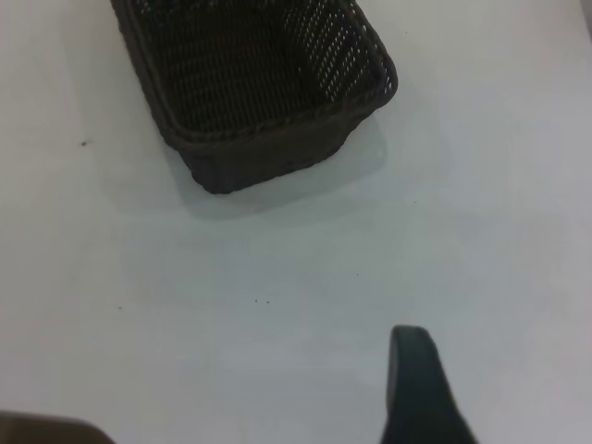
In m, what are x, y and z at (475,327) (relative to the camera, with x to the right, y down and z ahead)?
(0.148, 0.081, 0.454)

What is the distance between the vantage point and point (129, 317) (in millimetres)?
447

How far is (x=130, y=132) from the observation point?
1.779 ft

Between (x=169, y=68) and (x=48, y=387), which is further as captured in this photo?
(x=169, y=68)

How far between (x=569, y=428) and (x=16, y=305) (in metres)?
0.431

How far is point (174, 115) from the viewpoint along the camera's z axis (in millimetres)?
427

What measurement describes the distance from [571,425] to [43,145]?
502 millimetres

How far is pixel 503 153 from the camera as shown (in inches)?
21.55

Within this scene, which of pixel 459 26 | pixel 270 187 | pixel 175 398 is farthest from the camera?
pixel 459 26

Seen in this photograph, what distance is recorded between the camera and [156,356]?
1.417 feet

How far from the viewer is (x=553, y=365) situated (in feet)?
1.444

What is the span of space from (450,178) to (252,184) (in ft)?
0.605

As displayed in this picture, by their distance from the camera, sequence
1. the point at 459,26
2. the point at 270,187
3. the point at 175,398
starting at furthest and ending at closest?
the point at 459,26 > the point at 270,187 > the point at 175,398

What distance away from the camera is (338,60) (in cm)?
51.5

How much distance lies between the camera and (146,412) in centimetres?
41.0

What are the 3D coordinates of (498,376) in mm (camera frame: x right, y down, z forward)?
(158, 115, 434)

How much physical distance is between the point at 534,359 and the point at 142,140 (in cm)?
39.1

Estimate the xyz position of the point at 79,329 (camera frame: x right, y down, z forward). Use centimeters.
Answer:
(-16.5, 8.0, 44.1)

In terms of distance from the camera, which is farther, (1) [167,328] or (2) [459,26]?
(2) [459,26]

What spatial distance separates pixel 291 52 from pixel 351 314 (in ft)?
0.931

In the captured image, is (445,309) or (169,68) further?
(169,68)

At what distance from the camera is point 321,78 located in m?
0.542

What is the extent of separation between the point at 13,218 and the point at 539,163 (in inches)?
19.01
